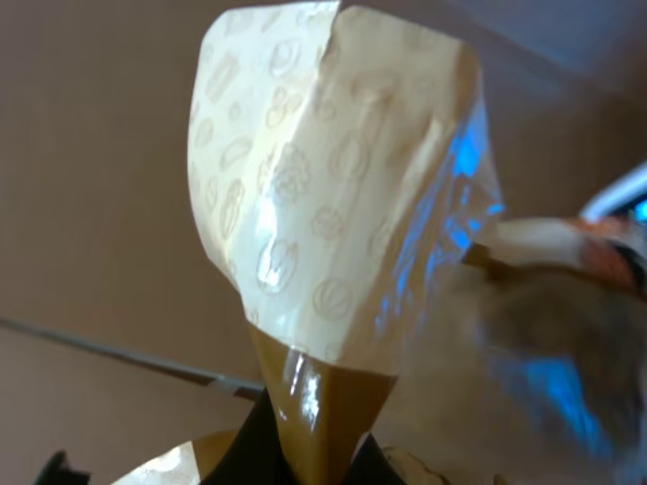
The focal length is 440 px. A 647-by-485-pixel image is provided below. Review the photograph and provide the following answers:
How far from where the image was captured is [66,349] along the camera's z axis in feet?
2.31

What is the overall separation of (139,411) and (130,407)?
1.7 cm

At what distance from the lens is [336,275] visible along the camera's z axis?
0.07 meters

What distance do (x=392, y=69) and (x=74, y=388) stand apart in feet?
2.59

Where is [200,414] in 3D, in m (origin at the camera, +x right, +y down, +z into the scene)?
(-0.220, 0.306, 0.767)

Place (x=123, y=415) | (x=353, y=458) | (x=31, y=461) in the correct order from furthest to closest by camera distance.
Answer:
(x=123, y=415) → (x=31, y=461) → (x=353, y=458)

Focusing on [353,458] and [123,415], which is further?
[123,415]

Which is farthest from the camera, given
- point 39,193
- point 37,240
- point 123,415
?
point 123,415

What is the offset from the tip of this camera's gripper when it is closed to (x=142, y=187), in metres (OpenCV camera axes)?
(-0.115, -0.070, 0.190)

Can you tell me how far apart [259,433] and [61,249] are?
375 mm

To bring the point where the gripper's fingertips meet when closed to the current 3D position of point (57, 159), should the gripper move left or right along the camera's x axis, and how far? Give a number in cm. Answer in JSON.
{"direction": "left", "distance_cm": 16.4}

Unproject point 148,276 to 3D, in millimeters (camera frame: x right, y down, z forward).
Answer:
(-160, 31, 393)

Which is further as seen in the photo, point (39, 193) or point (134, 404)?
point (134, 404)

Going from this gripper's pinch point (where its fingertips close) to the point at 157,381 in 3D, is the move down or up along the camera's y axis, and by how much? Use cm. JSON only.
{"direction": "down", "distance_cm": 21.1}

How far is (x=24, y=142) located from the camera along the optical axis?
26.1cm

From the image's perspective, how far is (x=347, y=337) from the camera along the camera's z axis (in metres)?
0.07

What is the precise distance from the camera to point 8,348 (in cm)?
66.7

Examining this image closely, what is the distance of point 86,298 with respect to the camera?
1.483 ft

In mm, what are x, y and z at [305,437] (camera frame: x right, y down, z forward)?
(-3, 31, 69)

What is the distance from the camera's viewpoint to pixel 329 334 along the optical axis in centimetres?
7.0

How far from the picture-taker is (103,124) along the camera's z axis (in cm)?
24.1

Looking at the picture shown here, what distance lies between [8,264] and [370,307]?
0.46 metres

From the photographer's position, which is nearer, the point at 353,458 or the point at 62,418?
the point at 353,458

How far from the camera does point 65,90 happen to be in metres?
0.23

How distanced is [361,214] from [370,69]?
25mm

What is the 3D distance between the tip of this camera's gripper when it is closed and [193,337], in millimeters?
452

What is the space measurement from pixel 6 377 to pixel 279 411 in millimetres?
779
